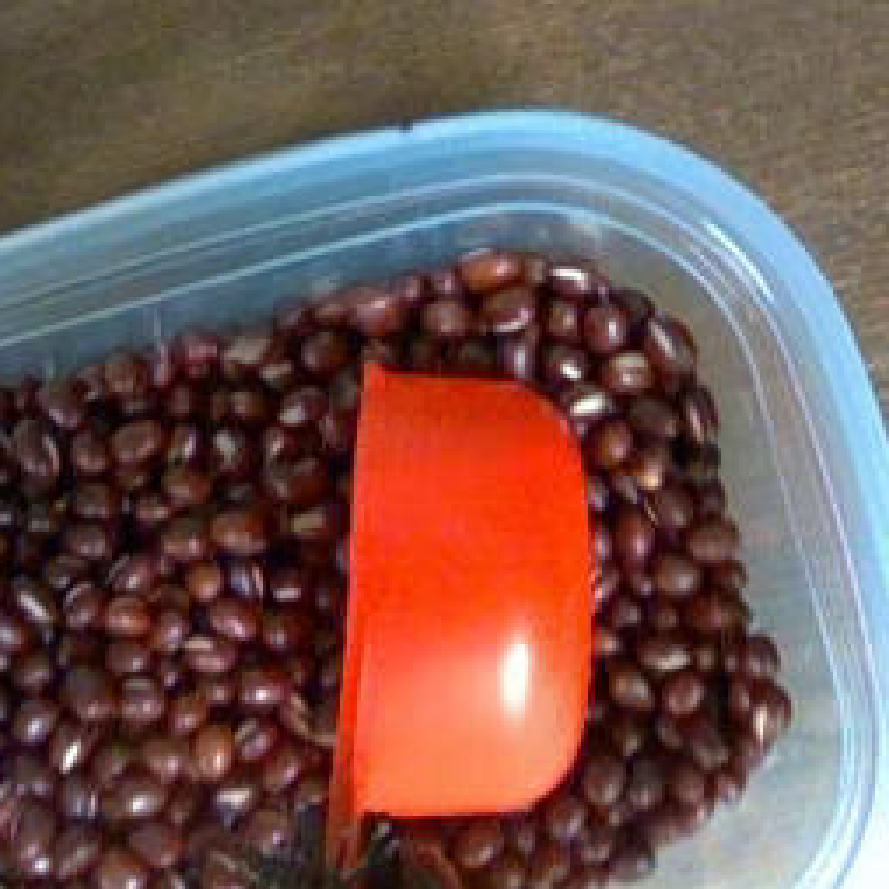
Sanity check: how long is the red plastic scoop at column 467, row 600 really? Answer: ~5.3 cm
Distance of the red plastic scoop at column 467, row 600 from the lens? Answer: ~12.9 cm
